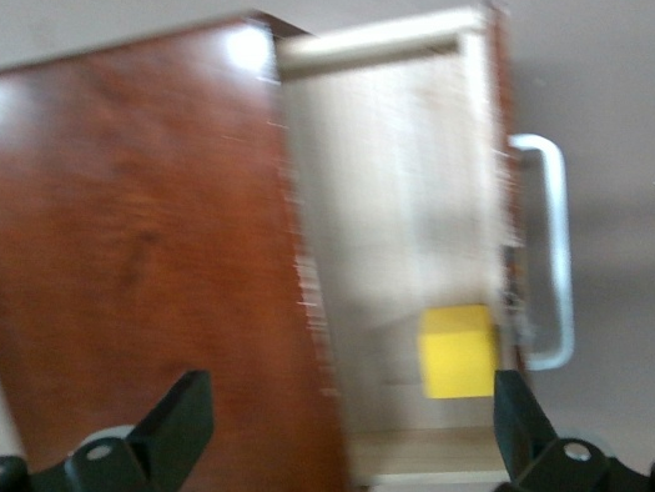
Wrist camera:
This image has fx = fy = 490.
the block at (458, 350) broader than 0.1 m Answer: No.
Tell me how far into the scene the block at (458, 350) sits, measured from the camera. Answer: About 12 in.
